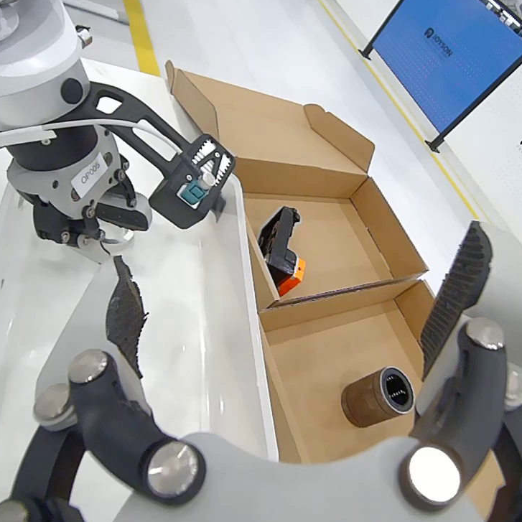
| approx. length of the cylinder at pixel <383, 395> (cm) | 8.3 |
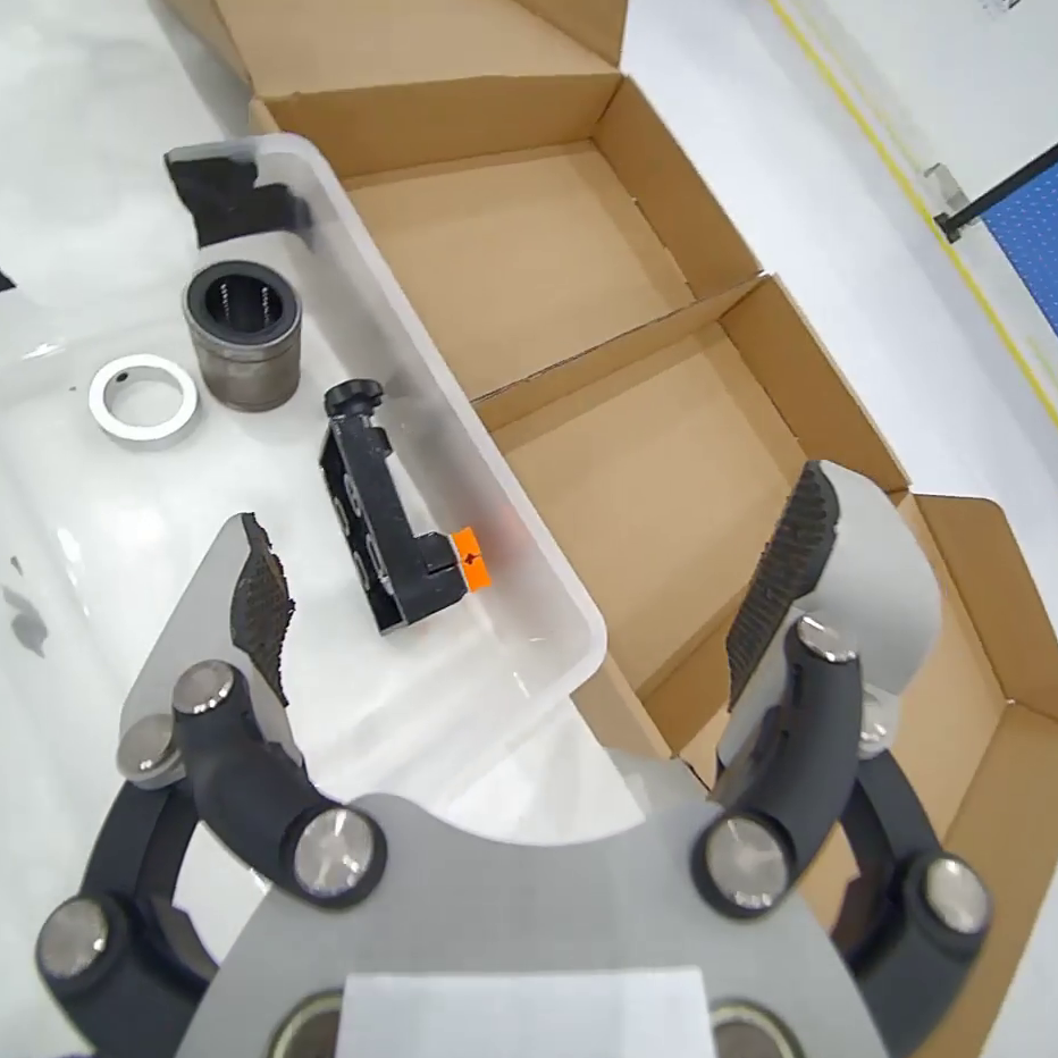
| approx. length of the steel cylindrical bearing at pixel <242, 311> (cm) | 7.7 |
